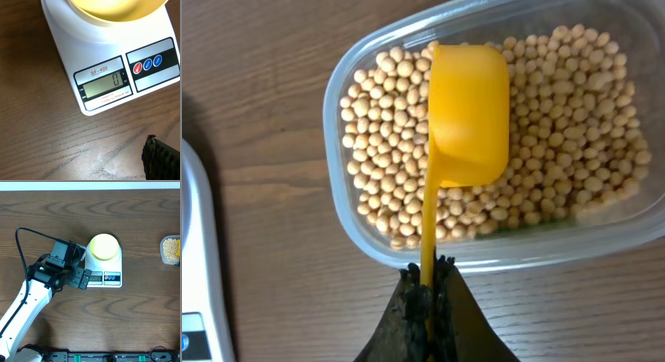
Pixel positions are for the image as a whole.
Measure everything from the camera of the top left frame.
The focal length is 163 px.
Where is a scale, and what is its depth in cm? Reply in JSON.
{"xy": [68, 45], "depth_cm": 20.3}
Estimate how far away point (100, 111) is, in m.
0.216
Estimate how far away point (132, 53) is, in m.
0.210
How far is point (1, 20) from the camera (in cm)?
22.1
